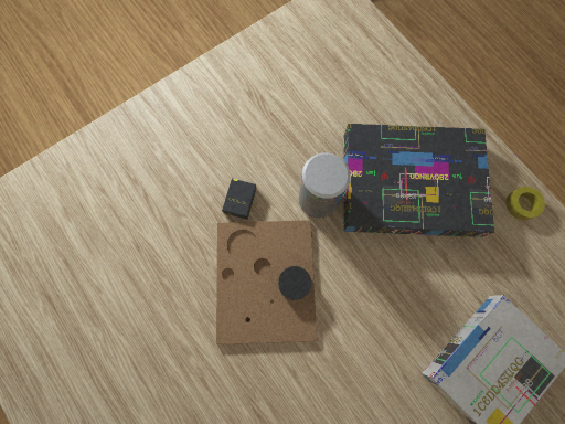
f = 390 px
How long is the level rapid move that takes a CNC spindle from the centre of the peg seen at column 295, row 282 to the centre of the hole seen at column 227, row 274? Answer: ~10.5 cm
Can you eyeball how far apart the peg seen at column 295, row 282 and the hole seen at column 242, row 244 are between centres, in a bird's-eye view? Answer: ~10.2 cm
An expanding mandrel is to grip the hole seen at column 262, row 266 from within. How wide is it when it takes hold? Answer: ~2.7 cm
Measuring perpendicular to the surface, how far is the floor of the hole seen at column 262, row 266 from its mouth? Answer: ~0.8 cm
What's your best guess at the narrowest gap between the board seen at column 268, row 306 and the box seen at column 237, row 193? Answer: ~0.6 cm
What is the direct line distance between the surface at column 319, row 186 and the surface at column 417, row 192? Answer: ~18.0 cm
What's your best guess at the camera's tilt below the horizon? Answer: ~76°
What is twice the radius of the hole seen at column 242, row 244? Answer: ~5.0 cm
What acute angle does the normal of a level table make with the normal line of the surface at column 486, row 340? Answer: ~0°
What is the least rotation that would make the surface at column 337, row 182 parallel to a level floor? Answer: ~1°
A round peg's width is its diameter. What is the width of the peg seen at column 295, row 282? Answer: ~5.0 cm
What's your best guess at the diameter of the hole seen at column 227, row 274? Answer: ~2.0 cm
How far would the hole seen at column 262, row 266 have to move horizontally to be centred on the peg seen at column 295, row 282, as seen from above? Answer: ~5.7 cm
